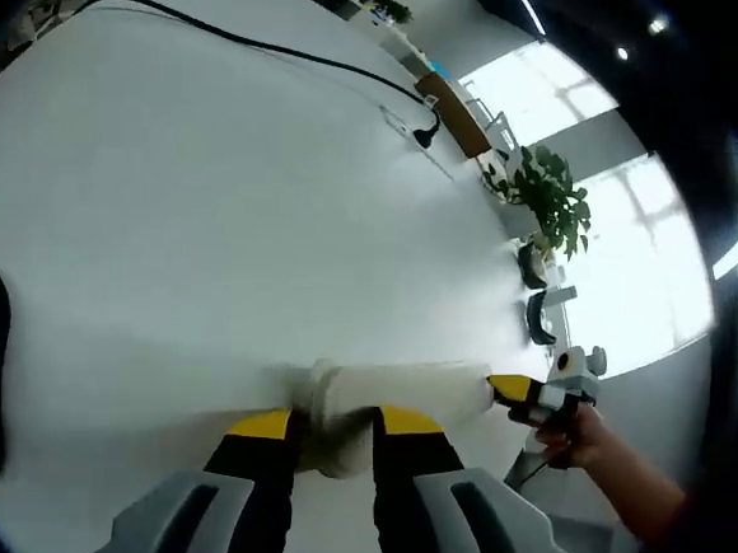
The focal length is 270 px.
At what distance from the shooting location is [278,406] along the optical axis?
118mm

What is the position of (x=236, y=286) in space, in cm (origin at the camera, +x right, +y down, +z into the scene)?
(-6.6, 0.5, 12.3)

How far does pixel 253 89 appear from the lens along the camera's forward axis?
175 millimetres

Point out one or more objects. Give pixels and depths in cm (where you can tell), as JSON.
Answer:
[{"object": "black cable", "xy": [266, 46]}, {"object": "white table", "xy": [202, 210], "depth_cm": 12.0}, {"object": "white cutlery case", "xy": [420, 389], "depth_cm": 14.8}, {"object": "plug", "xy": [426, 135], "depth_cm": 39.4}, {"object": "potted plant", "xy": [543, 196], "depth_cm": 75.3}]

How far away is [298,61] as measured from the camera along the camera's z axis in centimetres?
24.4

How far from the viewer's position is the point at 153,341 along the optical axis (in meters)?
0.084

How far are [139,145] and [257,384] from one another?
14.9cm

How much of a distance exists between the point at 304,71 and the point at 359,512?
42.1 cm

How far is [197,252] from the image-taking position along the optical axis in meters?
0.112

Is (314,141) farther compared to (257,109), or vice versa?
(314,141)

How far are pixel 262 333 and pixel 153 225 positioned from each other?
0.079 m

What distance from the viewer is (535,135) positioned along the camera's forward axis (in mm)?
2405

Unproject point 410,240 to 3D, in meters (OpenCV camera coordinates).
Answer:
(0.042, -0.036, 0.271)

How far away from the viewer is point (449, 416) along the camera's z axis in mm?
168

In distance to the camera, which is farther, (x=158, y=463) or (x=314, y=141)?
(x=314, y=141)

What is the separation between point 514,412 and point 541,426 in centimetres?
4.2

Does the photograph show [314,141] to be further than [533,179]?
No

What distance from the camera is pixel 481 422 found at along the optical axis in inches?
11.43
